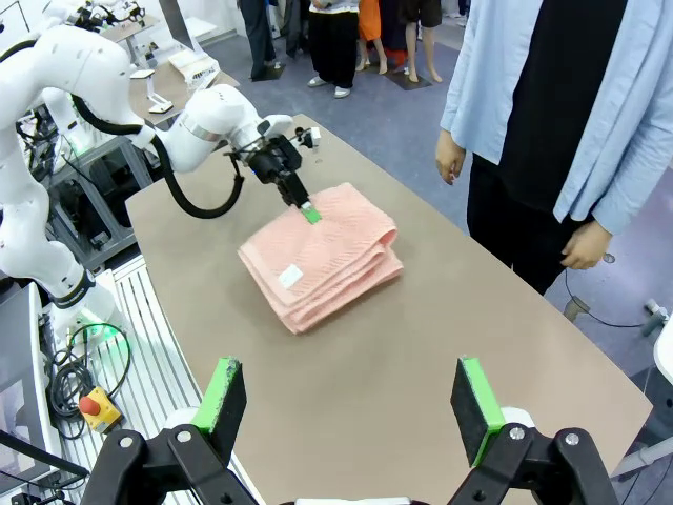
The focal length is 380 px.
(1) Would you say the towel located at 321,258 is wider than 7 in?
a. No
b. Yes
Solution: b. Yes
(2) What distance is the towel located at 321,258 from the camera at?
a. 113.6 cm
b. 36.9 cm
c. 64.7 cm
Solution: c. 64.7 cm
